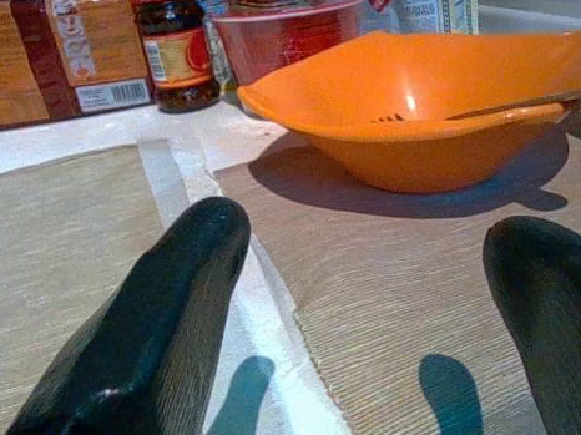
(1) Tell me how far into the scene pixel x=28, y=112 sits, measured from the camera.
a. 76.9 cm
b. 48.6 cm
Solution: b
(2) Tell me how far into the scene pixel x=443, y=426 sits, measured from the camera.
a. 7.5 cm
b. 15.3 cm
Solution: b
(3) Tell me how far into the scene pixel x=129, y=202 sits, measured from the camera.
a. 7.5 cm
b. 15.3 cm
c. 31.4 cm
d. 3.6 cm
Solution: c
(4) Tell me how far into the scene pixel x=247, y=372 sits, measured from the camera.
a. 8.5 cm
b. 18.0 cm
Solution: b
